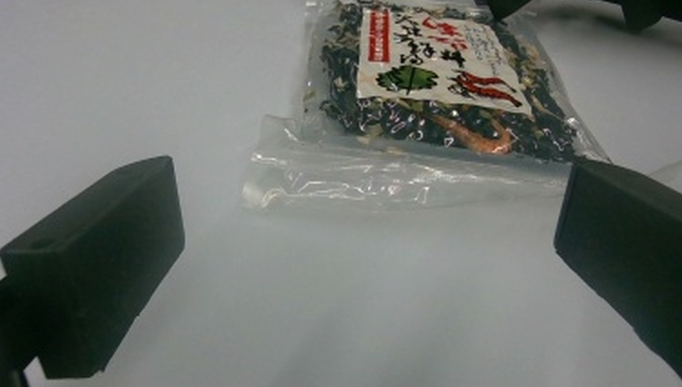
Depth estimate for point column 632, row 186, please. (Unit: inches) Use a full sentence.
Seen from the camera, point column 632, row 186 lies at a depth of 2.7in.
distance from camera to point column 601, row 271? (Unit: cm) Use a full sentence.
The range from the camera to point column 601, row 271 is 7.6cm.
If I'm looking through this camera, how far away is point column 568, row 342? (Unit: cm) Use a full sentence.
Point column 568, row 342 lies at roughly 14.1cm from the camera.
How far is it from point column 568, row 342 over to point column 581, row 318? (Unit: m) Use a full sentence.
Point column 568, row 342 and point column 581, row 318 sit about 0.013m from each other.
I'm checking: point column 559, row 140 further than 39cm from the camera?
No.
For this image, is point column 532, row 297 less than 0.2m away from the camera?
Yes.
